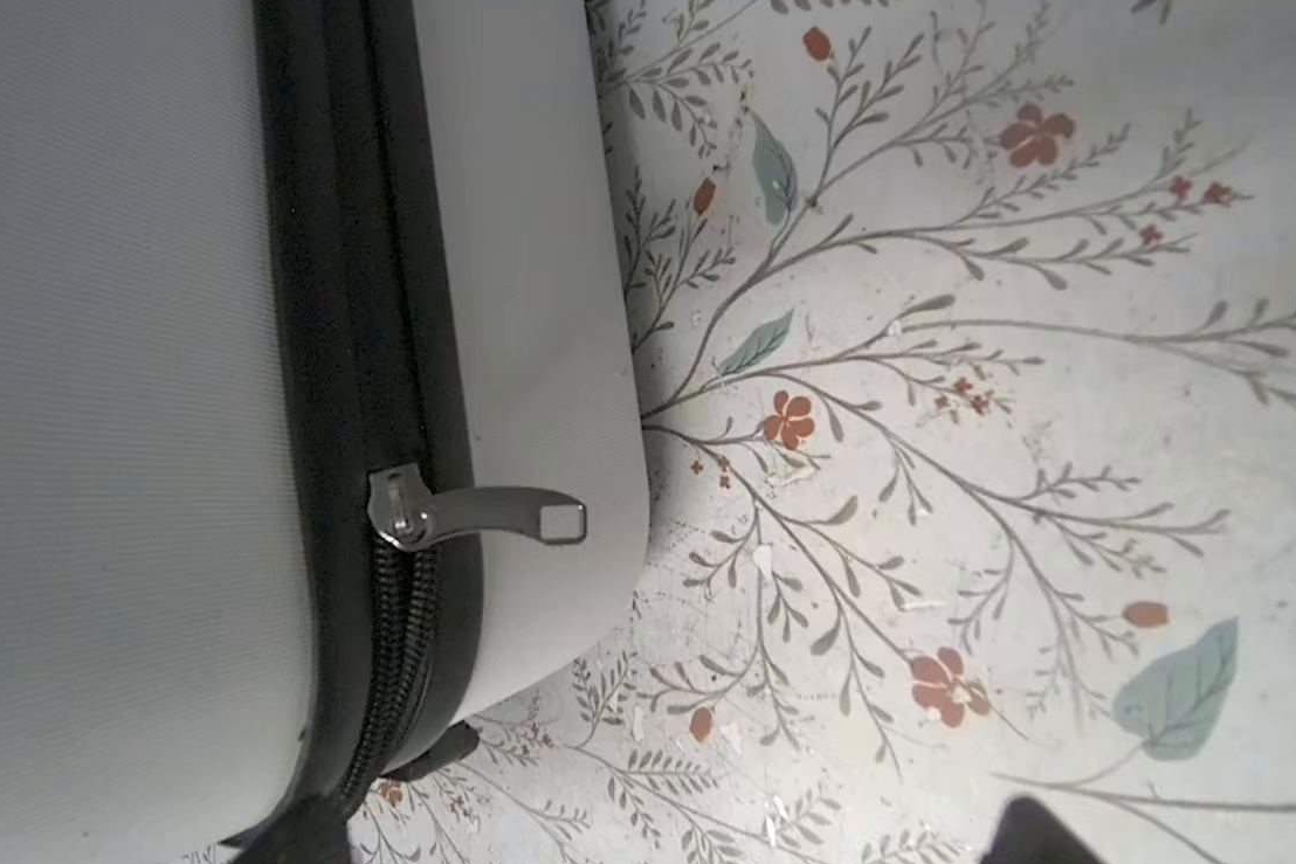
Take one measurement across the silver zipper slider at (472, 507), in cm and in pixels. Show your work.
Actual span ≈ 4.2 cm
Edges: (369, 507), (585, 507)
Span in pixels = 585 − 369 = 216 px
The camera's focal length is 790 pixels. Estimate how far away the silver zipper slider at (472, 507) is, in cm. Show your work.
Distance = focal length × actual span / span in pixels = 790 × 4.2 / 216 = 15.4 cm
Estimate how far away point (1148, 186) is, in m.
0.169
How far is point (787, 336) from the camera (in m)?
0.222
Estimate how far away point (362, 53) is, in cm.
15.7
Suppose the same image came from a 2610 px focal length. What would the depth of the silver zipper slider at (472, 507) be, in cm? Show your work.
Distance = focal length × actual span / span in pixels = 2610 × 4.2 / 216 = 50.8 cm
